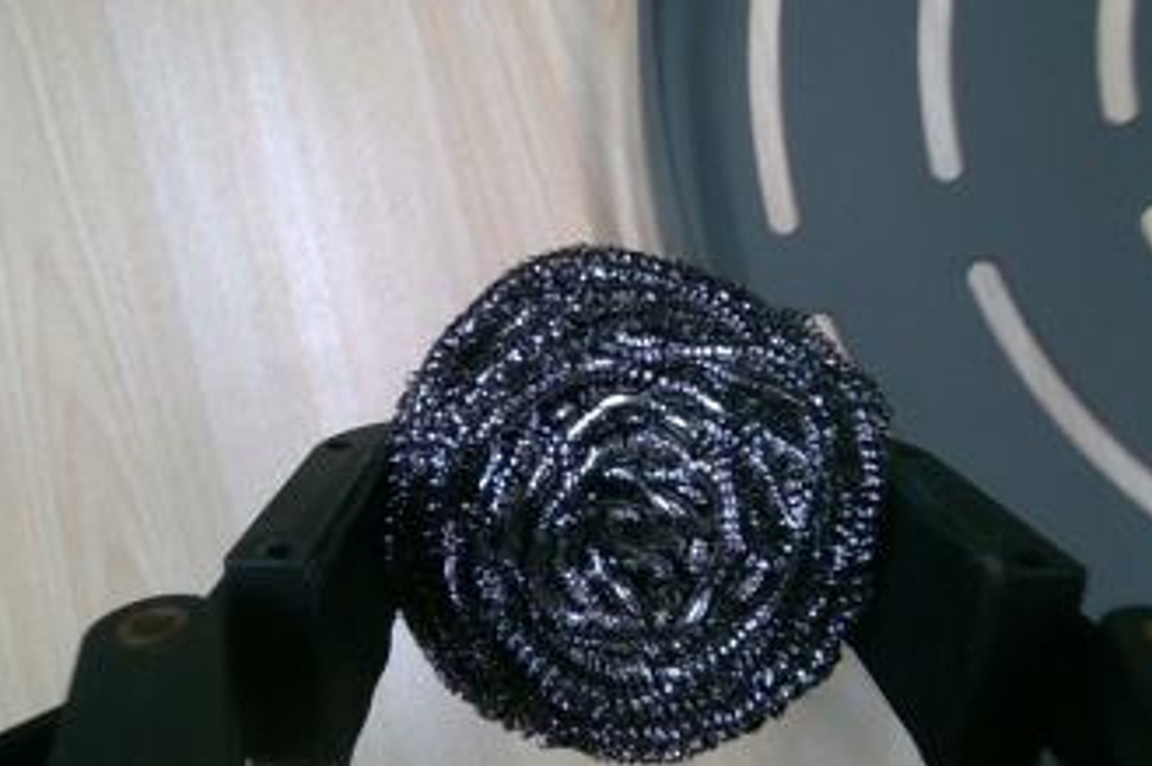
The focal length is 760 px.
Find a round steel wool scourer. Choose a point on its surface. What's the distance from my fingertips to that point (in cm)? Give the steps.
Where the fingertips would meet: pixel (598, 463), depth ≈ 11.2 cm
Round steel wool scourer: pixel (639, 428), depth ≈ 6.6 cm
Ahead = object depth − fingertip depth = 6.6 − 11.2 = -4.6 cm
Right of the fingertips ≈ 0.0 cm
Down from the fingertips ≈ -0.6 cm
Straight-line distance = √(ahead² + right² + down²) = √((-4.6)² + 0.0² + (-0.6)²) = 4.6 cm
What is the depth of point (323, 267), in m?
0.202
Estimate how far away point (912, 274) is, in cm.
18.4
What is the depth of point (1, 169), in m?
0.212
